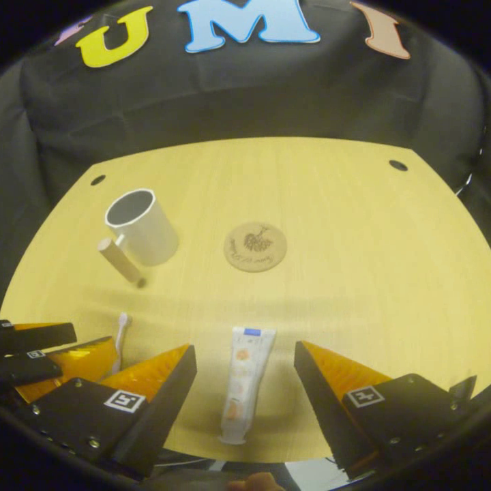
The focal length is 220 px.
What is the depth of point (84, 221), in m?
0.444
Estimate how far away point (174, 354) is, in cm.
13.0
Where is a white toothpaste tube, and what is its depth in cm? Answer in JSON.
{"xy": [253, 339], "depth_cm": 21.7}
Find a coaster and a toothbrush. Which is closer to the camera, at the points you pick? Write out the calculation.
Coaster: pixel (256, 246), depth: about 33.2 cm
Toothbrush: pixel (123, 318), depth: about 25.8 cm
Depths: 25.8 < 33.2
Answer: toothbrush
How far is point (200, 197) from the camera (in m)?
0.436
